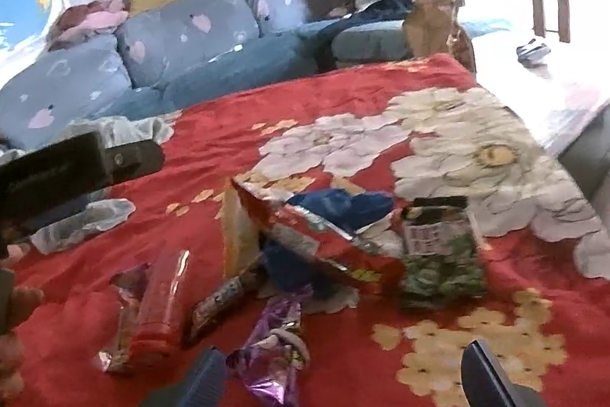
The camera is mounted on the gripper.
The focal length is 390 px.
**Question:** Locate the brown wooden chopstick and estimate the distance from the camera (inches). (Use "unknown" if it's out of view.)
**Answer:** unknown

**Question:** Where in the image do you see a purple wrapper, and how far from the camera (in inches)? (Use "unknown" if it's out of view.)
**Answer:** 276,365, 7.0 in

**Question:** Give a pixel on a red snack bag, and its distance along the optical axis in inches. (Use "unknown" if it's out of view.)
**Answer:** 320,240, 8.3 in

